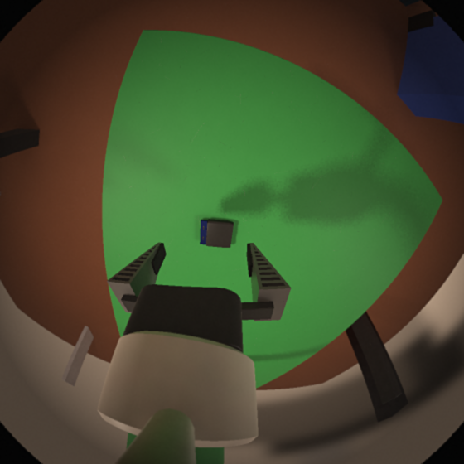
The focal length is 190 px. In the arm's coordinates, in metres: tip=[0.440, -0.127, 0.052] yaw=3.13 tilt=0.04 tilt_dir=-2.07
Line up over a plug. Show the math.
Plug: at (216, 233)
Where the gripper would land: (211, 216)
Error right in the picture ≈ 0.006 m
Error up in the picture ≈ -0.020 m
Picture right, in the arm's axes = (cos(yaw), sin(yaw)) = (cos(3.13), sin(3.13)) = (-1.000, 0.012)
Picture up, in the arm's axes = (-sin(yaw), cos(yaw)) = (-0.012, -1.000)
Move = error right × picture right + error up × picture up = 0.006 × (-1.000, 0.012) + (-0.020) × (-0.012, -1.000) = (-0.006, 0.020) m
New position = tip + move = (0.440, -0.127) + (-0.006, 0.020) = (0.434, -0.107) m
Length of the move = √((-0.006)² + 0.020²) = 0.021 m
Lined up before moving (within 0.02 m)? 0.021 ≥ 0.02, so no
